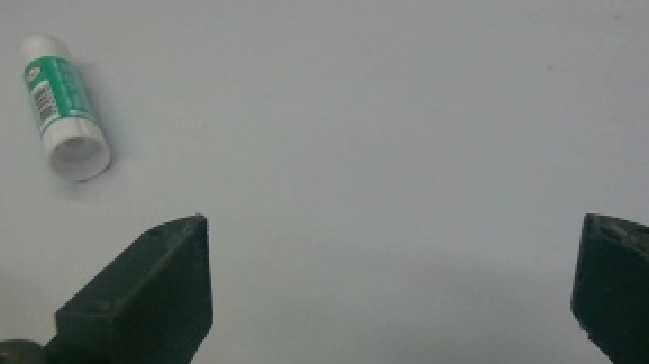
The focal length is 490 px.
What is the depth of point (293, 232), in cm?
19.0
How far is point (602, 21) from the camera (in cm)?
23.9
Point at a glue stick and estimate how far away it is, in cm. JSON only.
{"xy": [72, 135], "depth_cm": 20.7}
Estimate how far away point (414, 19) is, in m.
0.262
